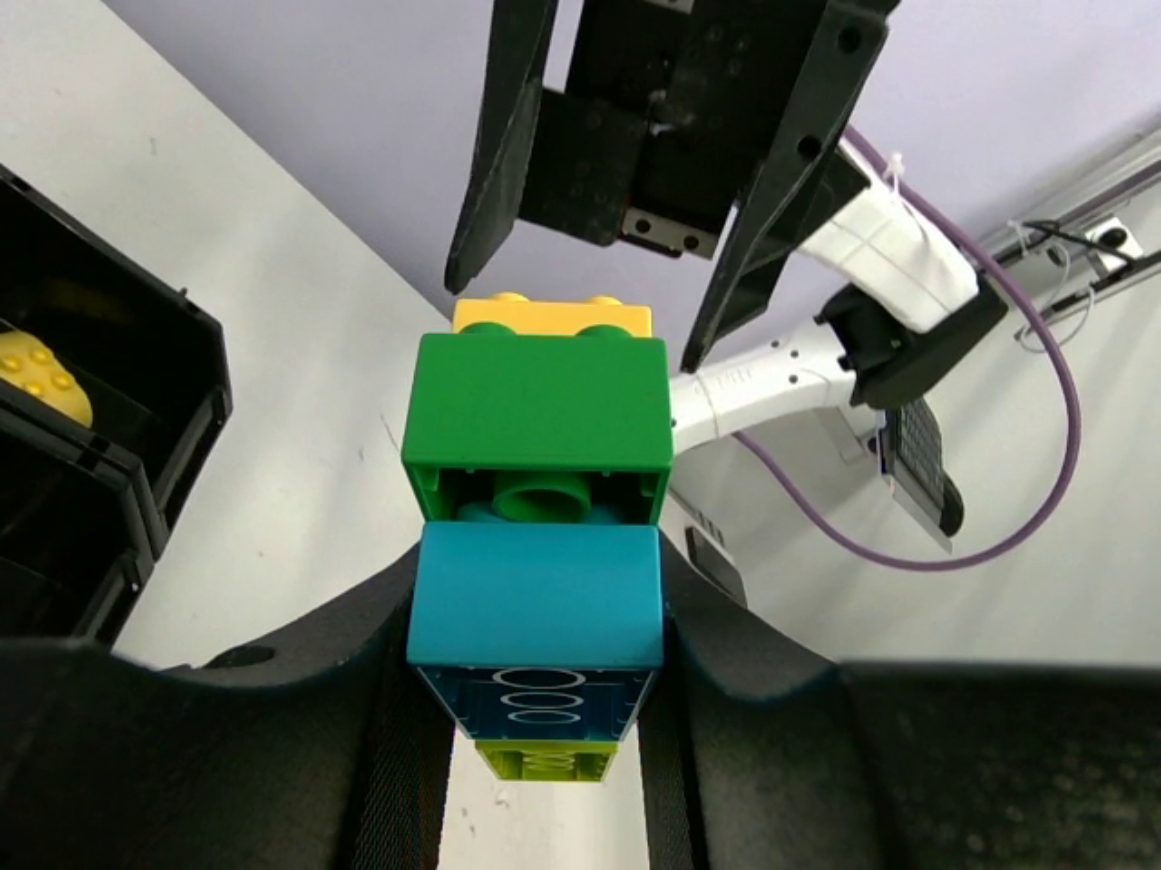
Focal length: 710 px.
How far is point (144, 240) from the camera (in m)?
0.481
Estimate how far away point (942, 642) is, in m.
1.527
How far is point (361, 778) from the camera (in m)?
0.071
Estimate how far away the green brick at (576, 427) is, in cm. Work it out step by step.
True size ≈ 3.3 cm
Opposite edges: (407, 424), (670, 429)
Size in the image = √((670 - 407)² + (429 - 424)²) = 263 px
Distance = focal length × true size / size in the image = 710 × 3.3 / 263 = 8.9 cm
